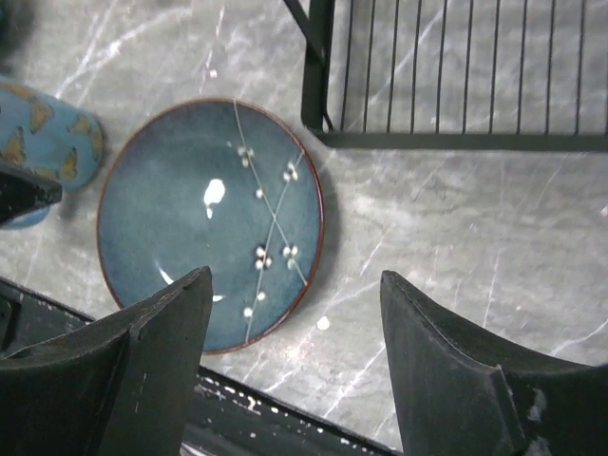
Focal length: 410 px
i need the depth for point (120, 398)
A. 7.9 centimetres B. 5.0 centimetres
A
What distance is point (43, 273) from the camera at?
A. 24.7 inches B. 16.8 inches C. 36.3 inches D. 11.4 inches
B
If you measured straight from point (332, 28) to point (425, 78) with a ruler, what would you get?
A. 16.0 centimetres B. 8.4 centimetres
B
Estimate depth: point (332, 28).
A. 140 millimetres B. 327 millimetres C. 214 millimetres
B
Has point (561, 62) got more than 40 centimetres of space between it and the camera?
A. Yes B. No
B
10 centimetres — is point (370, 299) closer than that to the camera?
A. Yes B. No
B
